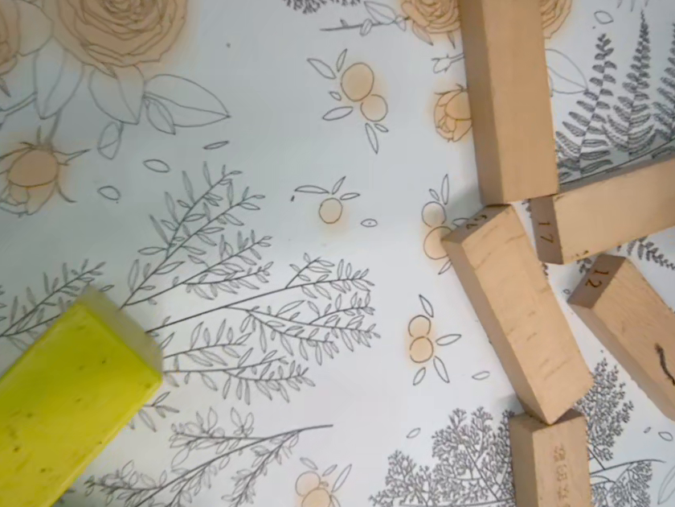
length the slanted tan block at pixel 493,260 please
7.7 cm
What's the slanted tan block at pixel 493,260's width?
2.8 cm
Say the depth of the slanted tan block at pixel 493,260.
18.9 cm
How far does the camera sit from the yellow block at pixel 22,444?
13.0 cm
